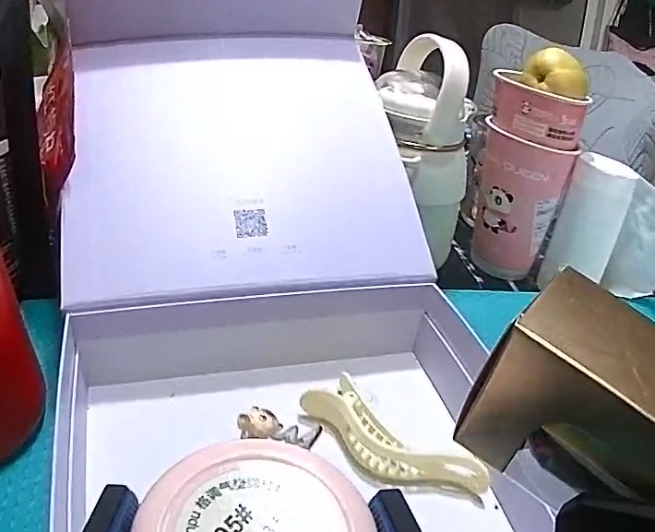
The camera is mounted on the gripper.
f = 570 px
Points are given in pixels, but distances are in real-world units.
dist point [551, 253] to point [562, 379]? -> Straight line: 41.4 centimetres.
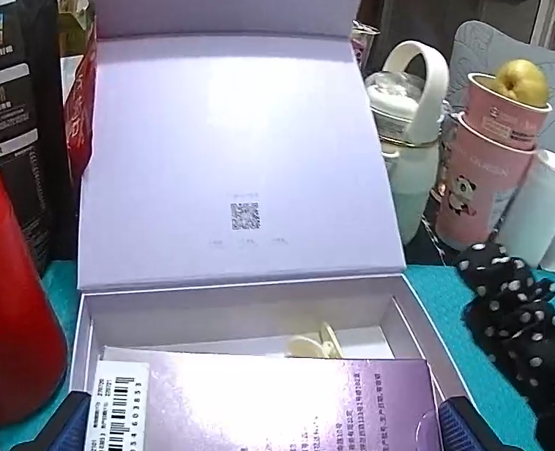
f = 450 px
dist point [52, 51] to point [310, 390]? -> Straight line: 28.3 centimetres.
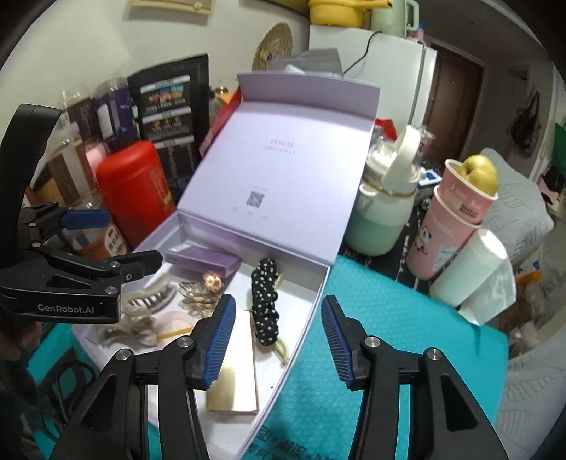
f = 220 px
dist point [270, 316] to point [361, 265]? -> Straight line: 15.5 centimetres.
